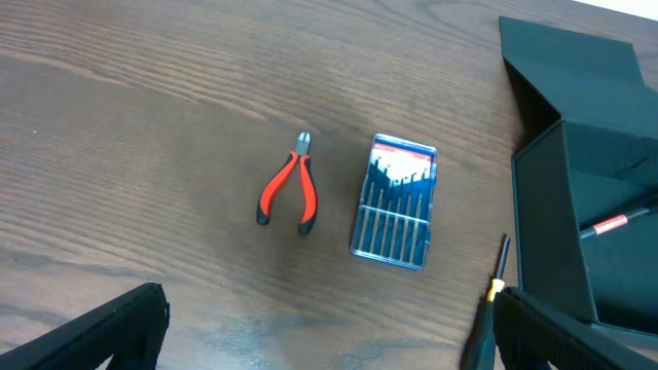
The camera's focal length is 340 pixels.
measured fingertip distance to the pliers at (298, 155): 25.9 centimetres.
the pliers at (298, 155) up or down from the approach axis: Down.
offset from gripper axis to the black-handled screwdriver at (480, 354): 13.0 centimetres right / 18.5 centimetres down.
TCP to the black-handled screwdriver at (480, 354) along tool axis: 12.3 centimetres.
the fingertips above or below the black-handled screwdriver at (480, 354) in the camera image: Above.
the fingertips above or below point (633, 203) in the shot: Below.
